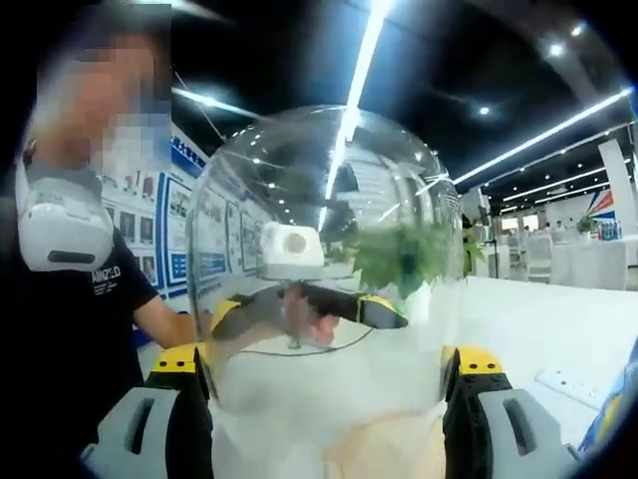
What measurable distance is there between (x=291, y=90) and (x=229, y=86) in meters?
0.75

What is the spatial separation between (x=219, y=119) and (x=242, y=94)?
0.53 m

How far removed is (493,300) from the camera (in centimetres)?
55.3

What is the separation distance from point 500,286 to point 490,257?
318.9 centimetres

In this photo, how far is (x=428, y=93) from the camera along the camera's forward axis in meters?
1.92

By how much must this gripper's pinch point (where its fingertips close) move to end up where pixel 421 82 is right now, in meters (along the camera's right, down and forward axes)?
(1.114, -1.993, 1.634)

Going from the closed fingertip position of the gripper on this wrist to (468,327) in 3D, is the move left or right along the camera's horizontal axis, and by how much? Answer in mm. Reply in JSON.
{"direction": "right", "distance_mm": 353}

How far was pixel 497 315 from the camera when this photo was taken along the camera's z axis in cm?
42.9

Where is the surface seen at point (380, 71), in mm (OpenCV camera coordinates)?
(596, -1933, 1697)

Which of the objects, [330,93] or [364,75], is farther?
[330,93]

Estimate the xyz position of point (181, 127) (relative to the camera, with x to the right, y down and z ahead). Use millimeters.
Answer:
(-1706, -1384, 1749)

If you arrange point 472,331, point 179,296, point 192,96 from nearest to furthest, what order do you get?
point 472,331, point 192,96, point 179,296

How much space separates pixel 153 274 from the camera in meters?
1.34

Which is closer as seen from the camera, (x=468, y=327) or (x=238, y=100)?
(x=468, y=327)

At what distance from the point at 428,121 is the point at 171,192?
3.45m

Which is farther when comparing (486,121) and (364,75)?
(486,121)

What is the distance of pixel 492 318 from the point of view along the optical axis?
42.3 cm

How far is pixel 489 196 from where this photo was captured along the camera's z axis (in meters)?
4.08

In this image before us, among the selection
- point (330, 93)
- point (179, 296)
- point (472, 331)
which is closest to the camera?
point (472, 331)

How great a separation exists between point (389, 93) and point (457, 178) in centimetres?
286.3

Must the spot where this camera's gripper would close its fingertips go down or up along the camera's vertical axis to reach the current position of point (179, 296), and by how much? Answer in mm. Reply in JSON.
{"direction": "down", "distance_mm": 477}

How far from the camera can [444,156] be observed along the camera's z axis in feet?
10.73

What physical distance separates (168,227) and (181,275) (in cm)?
53.2

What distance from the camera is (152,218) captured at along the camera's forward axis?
137.9 centimetres

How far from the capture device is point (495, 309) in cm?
47.2

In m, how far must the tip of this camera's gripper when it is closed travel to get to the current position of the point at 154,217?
2.04

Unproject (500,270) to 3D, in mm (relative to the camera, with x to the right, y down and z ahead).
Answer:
(3207, 483, 2873)
